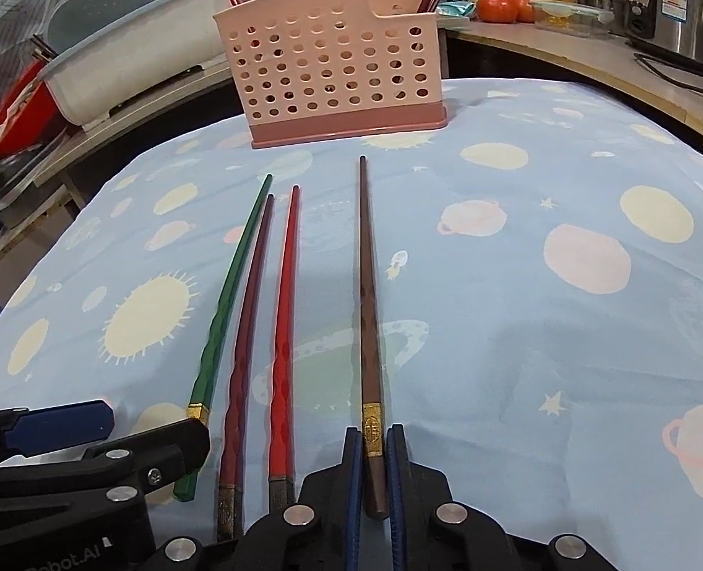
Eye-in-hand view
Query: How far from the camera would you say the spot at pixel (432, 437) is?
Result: 119 millimetres
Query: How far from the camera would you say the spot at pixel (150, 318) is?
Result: 200 millimetres
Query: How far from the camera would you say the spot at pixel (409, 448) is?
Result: 118 millimetres
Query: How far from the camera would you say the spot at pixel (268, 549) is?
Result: 58 millimetres
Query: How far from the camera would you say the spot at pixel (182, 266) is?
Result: 229 millimetres
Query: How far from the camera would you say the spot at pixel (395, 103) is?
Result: 303 millimetres
